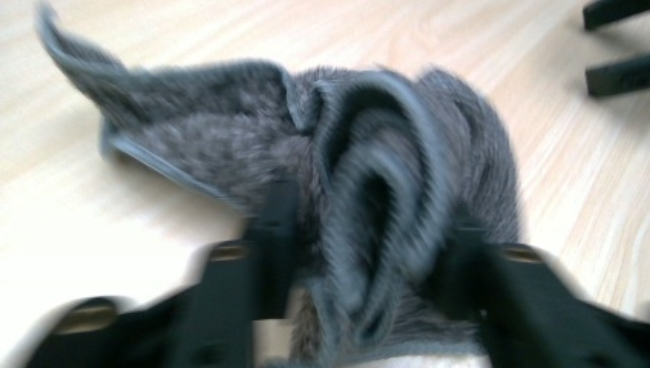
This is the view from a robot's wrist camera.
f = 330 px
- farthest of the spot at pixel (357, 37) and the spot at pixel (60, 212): spot at pixel (357, 37)
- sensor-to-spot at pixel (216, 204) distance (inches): 6.3
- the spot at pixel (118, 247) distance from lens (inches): 5.7
